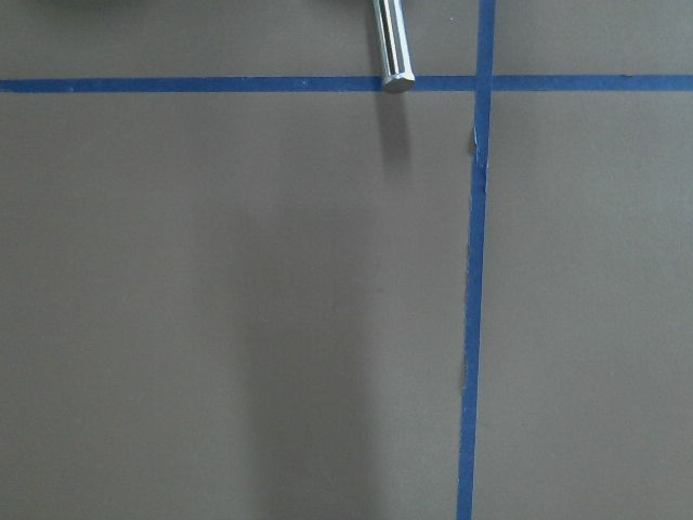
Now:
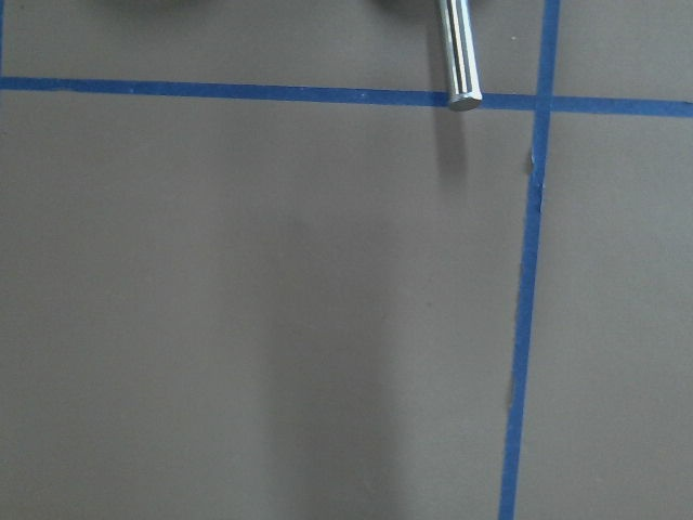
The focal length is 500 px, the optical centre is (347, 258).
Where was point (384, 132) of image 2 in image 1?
[327, 119]
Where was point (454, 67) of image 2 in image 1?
[385, 49]
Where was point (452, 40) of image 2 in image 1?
[383, 22]
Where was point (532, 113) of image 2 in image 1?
[473, 93]
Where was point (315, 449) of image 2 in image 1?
[274, 441]
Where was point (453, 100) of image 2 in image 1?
[385, 81]
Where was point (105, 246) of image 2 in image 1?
[53, 247]
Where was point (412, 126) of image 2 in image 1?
[354, 112]
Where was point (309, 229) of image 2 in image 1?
[256, 220]
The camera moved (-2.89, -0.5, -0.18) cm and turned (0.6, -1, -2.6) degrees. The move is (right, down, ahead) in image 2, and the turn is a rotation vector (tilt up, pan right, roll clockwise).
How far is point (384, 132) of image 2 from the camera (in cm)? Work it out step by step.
Match in image 1: (327, 119)
Lens distortion: small
With the camera's turn undone = (327, 119) rotated by (-0.6, 1, 2.6) degrees = (342, 124)
Parallax in x = 342 - 384 = -42 px
Pixels from centre = 342 - 347 = -5 px
Depth = (focal length * move right - pixels from centre * move ahead) / parallax = (500 * (-2.89) - (-5) * (-0.18)) / (-42) = (-1445 - 0.9) / (-42) = -1445.9 / (-42) = 34.4 cm
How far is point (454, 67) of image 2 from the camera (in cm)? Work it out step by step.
Match in image 1: (385, 49)
Lens distortion: small
With the camera's turn undone = (385, 49) rotated by (-0.6, 1, 2.6) degrees = (403, 57)
Parallax in x = 403 - 454 = -51 px
Pixels from centre = 403 - 347 = 56 px
Depth = (focal length * move right - pixels from centre * move ahead) / parallax = (500 * (-2.89) - 56 * (-0.18)) / (-51) = (-1445 - (-10.08)) / (-51) = -1434.92 / (-51) = 28.1 cm
